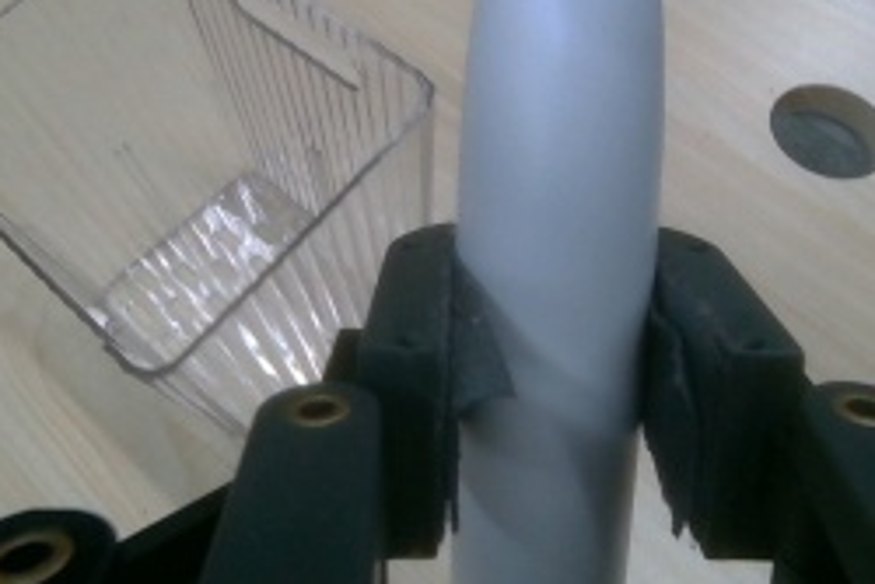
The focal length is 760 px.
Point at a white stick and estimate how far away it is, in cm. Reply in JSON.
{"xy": [561, 134], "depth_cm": 8.2}
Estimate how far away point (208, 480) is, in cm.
24.3
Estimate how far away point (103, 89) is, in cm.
23.1
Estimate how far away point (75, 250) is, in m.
0.256
